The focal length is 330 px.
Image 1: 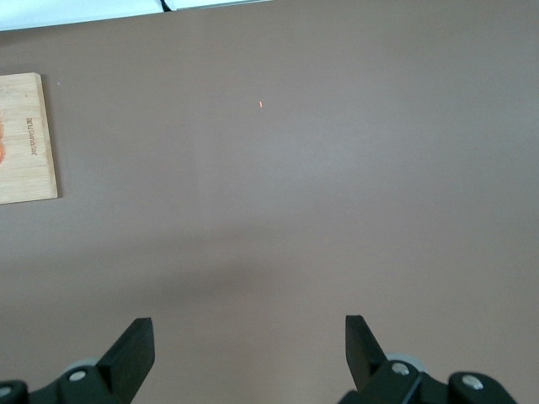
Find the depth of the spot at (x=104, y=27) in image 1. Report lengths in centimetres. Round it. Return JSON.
{"result_cm": 61}
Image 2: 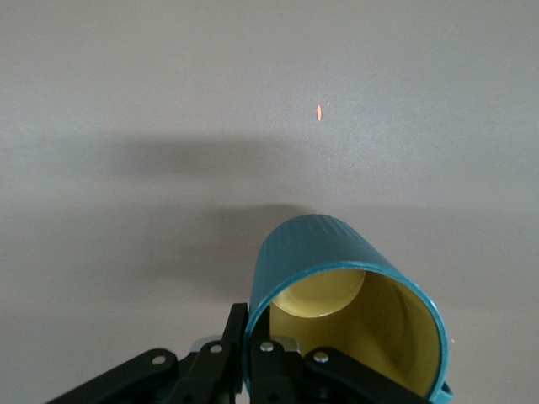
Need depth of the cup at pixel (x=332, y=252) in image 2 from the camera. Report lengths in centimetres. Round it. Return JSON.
{"result_cm": 13}
